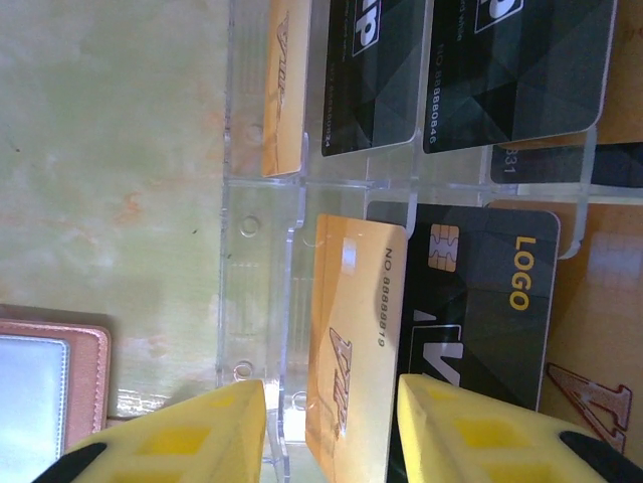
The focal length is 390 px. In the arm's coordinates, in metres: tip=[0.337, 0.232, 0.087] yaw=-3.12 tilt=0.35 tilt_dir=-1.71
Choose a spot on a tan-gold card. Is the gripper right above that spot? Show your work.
Tan-gold card: pixel (352, 332)
Where the gripper would land: (325, 347)
Error right in the picture ≈ 0.007 m
Error up in the picture ≈ 0.009 m
Picture right, in the arm's axes = (cos(yaw), sin(yaw)) = (cos(-3.12), sin(-3.12)) = (-1.000, -0.022)
Picture up, in the arm's axes = (-sin(yaw), cos(yaw)) = (0.022, -1.000)
Move = error right * picture right + error up * picture up = 0.007 * (-1.000, -0.022) + 0.009 * (0.022, -1.000) = (-0.007, -0.009) m
Goal = tip + move = (0.337, 0.232) + (-0.007, -0.009) = (0.330, 0.223) m
Distance to move = sqrt((-0.007)^2 + (-0.009)^2) = 0.011 m
Lined up (within 0.02 m)? 0.011 < 0.02, so yes
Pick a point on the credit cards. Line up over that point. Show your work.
Credit cards: pixel (482, 302)
Where the gripper would land: (325, 347)
Error right in the picture ≈ 0.034 m
Error up in the picture ≈ 0.022 m
Picture right, in the arm's axes = (cos(yaw), sin(yaw)) = (cos(-3.12), sin(-3.12)) = (-1.000, -0.022)
Picture up, in the arm's axes = (-sin(yaw), cos(yaw)) = (0.022, -1.000)
Move = error right * picture right + error up * picture up = 0.034 * (-1.000, -0.022) + 0.022 * (0.022, -1.000) = (-0.034, -0.023) m
Goal = tip + move = (0.337, 0.232) + (-0.034, -0.023) = (0.303, 0.209) m
Distance to move = sqrt((-0.034)^2 + (-0.023)^2) = 0.041 m
Already lined up (within 0.02 m)? 0.041 >= 0.02, so no
